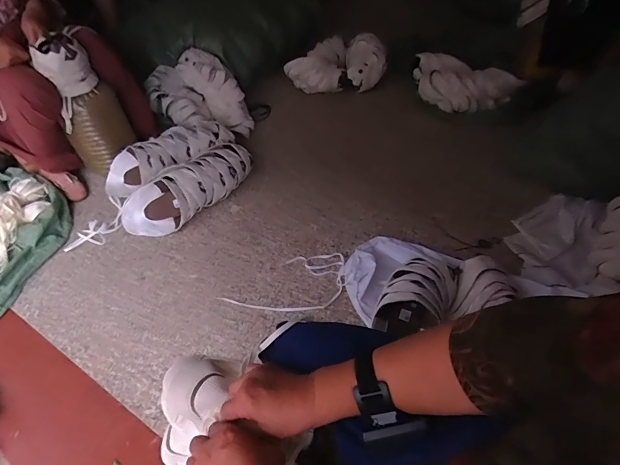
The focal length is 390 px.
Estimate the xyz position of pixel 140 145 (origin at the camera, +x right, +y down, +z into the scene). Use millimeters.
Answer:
(-575, -297, 1314)

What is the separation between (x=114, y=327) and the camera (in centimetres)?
102.2

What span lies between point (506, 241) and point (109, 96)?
1.32 meters

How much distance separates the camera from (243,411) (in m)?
0.40

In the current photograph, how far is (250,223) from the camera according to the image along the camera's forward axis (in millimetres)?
1231

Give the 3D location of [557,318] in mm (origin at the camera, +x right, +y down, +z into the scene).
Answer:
(199, 69, 311)

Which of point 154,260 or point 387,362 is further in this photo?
point 154,260

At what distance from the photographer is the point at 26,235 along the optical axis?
3.964ft

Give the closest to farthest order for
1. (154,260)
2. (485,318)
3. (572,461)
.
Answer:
(572,461) → (485,318) → (154,260)

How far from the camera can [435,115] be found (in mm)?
1379

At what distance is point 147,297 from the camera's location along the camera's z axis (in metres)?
1.08

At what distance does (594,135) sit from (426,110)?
23.01 inches

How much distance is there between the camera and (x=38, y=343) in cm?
100.6

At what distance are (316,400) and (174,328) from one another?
0.72m

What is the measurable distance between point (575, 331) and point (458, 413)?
0.460 ft

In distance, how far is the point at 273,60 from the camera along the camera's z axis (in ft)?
5.54

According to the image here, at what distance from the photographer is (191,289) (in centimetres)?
108.9

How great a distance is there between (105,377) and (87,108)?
824mm

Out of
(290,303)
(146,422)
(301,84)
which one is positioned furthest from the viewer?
(301,84)

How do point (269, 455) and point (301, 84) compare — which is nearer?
point (269, 455)

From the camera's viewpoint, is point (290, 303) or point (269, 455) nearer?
point (269, 455)

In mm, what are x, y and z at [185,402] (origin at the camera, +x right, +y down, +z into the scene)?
(-148, 202, 459)

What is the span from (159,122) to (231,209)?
585 millimetres
